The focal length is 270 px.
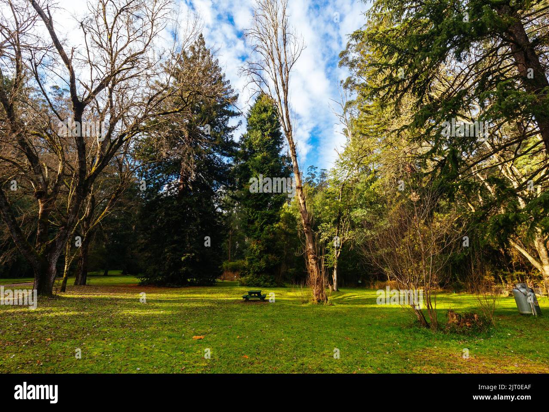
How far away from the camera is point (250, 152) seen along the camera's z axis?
25328 mm

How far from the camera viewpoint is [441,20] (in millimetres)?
6895

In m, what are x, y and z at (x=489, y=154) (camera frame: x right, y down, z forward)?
(5.15, -1.23, 6.51)

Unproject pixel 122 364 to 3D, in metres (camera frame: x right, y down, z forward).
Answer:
(-2.35, 2.46, 4.20)

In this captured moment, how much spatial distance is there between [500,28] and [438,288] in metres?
14.4

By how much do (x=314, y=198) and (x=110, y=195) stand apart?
1725 cm

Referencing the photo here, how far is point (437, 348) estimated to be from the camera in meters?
5.52

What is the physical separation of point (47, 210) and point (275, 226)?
14948mm

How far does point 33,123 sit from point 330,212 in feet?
53.9

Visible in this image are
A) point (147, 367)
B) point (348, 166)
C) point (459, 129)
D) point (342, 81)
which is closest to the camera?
point (147, 367)

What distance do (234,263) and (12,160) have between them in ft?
63.6

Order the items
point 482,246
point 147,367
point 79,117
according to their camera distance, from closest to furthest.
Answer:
point 147,367 < point 482,246 < point 79,117

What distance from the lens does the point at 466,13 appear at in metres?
6.06

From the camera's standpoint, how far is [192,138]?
54.7ft

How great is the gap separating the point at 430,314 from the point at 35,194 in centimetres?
1469

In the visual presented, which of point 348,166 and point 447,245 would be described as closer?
point 447,245

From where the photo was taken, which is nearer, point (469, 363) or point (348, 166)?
point (469, 363)

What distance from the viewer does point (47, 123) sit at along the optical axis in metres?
11.2

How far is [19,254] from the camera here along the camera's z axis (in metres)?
25.6

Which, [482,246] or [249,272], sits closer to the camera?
[482,246]

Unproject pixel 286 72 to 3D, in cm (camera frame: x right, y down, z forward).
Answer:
(59, -643, 1307)

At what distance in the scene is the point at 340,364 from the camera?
4473 mm

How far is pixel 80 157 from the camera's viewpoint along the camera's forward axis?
10.8 metres
